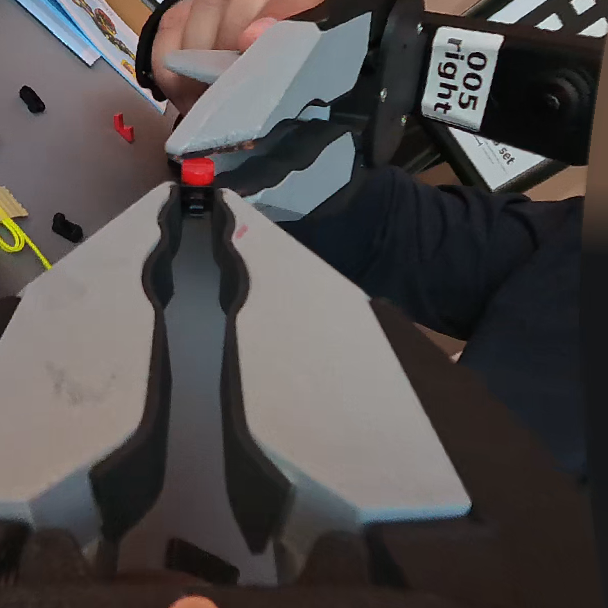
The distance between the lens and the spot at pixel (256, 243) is 109 mm.
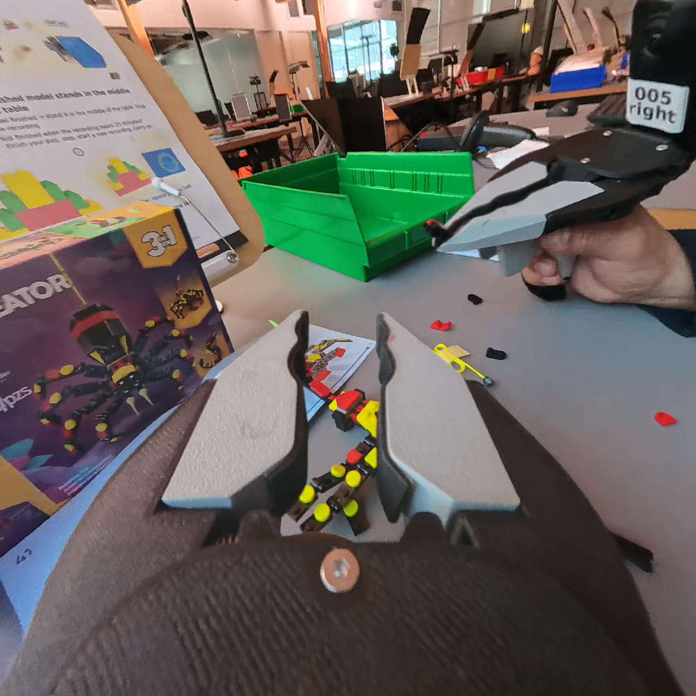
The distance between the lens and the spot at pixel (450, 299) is 342 mm.
